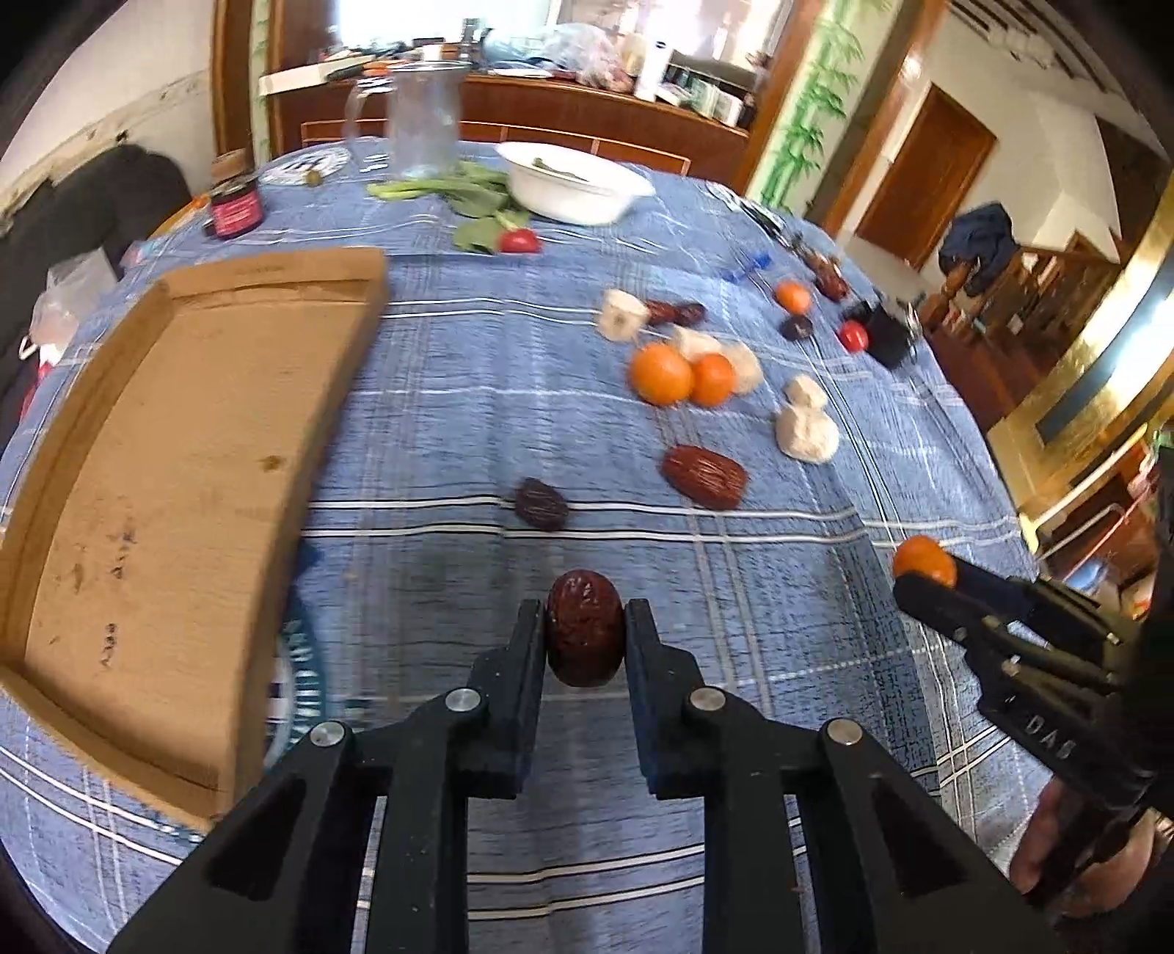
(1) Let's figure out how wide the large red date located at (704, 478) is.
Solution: 2.8 cm.
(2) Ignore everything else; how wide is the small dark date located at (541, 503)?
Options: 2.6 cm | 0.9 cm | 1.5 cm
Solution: 2.6 cm
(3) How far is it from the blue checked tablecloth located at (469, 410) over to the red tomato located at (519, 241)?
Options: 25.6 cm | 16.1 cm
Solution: 16.1 cm
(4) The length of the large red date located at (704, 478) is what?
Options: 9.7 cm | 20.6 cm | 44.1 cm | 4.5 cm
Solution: 4.5 cm
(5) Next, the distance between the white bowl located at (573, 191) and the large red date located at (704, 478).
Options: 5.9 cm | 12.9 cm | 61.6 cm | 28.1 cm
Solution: 28.1 cm
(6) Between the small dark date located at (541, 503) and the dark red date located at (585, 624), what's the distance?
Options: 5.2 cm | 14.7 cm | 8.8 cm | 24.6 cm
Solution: 8.8 cm
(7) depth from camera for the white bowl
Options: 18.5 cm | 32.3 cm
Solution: 32.3 cm
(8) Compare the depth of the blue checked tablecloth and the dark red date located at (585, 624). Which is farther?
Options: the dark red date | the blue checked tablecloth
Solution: the blue checked tablecloth
